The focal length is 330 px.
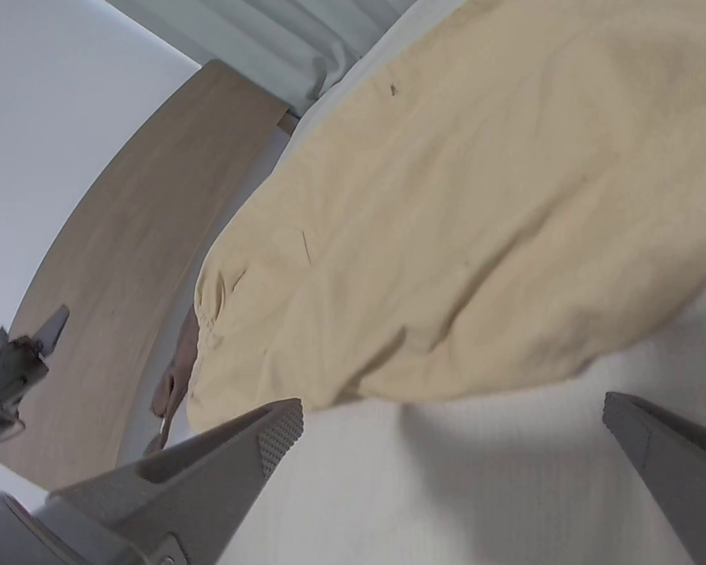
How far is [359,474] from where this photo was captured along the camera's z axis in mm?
146

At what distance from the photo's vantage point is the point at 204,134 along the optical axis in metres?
1.10

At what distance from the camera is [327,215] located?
25.6cm

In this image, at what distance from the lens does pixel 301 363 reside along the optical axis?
15.5 cm

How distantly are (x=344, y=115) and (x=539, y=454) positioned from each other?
25.7 cm

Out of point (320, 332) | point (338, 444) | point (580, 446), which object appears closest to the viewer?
point (580, 446)

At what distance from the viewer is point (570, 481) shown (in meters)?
0.07

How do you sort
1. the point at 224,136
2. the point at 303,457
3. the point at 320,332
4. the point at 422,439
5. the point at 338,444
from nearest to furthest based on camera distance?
the point at 422,439 < the point at 320,332 < the point at 338,444 < the point at 303,457 < the point at 224,136

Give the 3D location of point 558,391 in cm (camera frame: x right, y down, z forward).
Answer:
(5.6, 3.3, 8.0)

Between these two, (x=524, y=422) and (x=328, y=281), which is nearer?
(x=524, y=422)

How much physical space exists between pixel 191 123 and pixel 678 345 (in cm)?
134.7

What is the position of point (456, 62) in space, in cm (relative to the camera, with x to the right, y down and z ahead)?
(6.4, -15.2, 18.8)

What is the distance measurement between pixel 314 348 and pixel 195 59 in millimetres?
1505

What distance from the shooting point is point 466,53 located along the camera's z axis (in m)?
0.18

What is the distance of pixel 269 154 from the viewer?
1221 mm

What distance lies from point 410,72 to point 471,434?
233mm

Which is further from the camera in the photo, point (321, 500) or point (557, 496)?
point (321, 500)

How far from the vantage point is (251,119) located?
120.2cm

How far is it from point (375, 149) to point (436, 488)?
0.715 ft

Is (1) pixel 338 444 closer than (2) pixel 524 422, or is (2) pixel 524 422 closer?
(2) pixel 524 422

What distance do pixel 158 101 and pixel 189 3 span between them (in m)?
0.38

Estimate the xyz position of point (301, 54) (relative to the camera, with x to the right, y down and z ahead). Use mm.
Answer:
(-237, -819, 1066)

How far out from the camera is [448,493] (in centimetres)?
10.1
